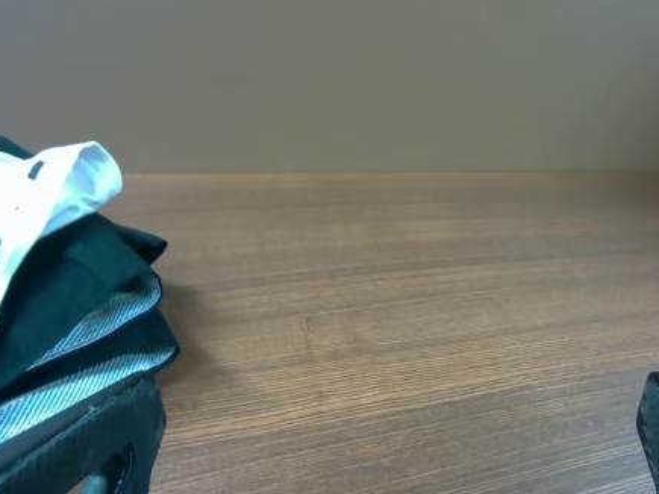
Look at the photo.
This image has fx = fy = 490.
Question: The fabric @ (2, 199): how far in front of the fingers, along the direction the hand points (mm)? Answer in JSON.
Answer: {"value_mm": 159}

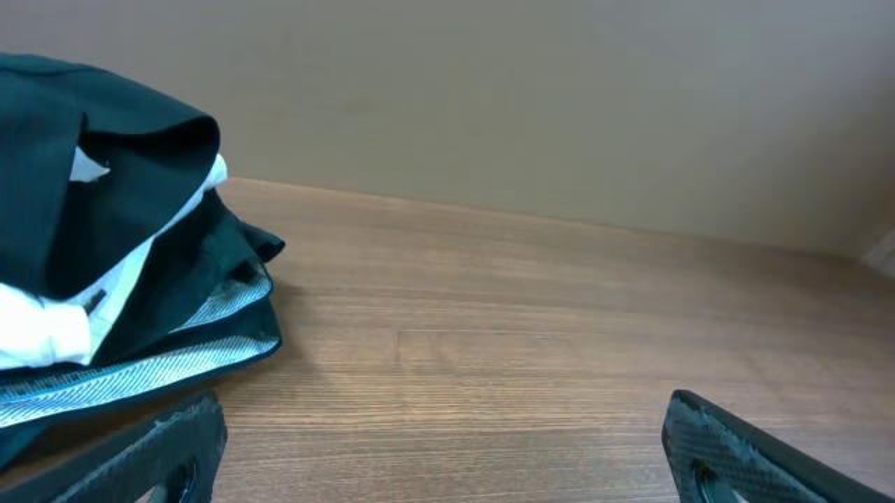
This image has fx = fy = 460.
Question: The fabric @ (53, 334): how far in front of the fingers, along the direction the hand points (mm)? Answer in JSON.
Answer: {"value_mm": 86}

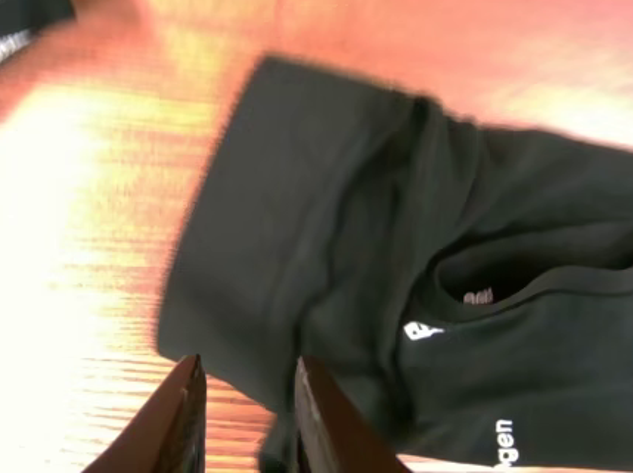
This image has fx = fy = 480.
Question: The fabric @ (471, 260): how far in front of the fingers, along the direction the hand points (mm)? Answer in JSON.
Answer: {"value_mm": 152}

